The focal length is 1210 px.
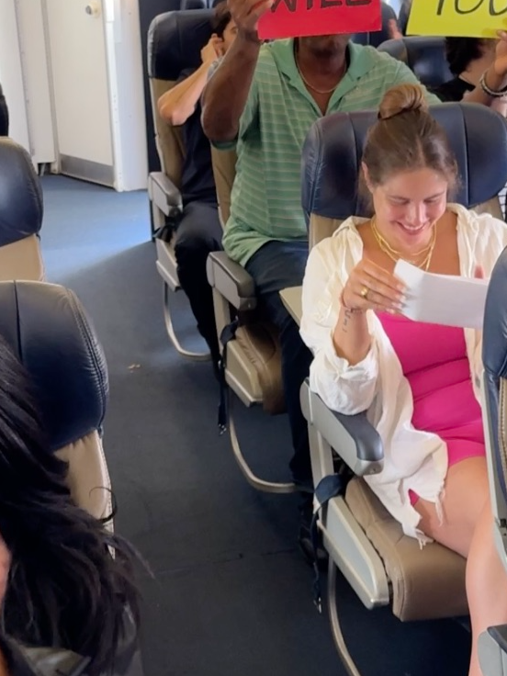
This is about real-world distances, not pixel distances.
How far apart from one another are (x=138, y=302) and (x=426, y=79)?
6.03 ft

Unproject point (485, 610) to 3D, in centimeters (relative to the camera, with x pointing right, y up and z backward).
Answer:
(46, -54, -241)

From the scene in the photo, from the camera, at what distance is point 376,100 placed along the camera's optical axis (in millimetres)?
3914

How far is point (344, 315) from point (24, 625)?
110 centimetres

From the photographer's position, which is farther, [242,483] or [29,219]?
[242,483]

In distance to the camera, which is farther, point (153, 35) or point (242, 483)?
point (153, 35)

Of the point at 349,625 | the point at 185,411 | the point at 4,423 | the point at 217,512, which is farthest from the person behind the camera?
the point at 185,411

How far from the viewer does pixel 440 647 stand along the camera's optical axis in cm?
325

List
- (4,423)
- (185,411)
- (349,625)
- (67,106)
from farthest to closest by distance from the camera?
1. (67,106)
2. (185,411)
3. (349,625)
4. (4,423)

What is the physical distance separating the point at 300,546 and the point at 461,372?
1.01 m

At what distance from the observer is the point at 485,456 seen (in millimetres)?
2643

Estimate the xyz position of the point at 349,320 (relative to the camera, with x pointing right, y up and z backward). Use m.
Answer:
(0.21, 0.04, -2.68)

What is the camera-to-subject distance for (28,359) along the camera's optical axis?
2112 millimetres

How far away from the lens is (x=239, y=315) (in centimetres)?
390

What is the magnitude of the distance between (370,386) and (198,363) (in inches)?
101

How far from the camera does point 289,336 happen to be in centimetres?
355

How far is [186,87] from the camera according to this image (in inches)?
192

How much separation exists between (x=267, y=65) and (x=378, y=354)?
1529mm

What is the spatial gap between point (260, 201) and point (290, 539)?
3.64 ft

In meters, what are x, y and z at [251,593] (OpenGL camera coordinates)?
(-0.01, -0.75, -3.58)

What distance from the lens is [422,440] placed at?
9.05 feet

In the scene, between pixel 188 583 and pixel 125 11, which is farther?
pixel 125 11

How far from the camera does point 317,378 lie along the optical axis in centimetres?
278
